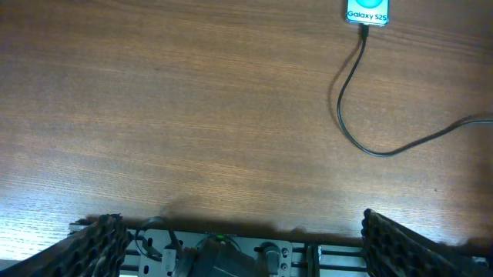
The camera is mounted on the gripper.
My fingers vs the phone located at (367, 11): how far apart, left to right, in cm? Answer in a sentence.
Answer: The TCP must translate sideways to align with the phone located at (367, 11), by 19.5 centimetres right.
gripper pushed 90 centimetres where it points... still short of the phone located at (367, 11)?
Answer: No
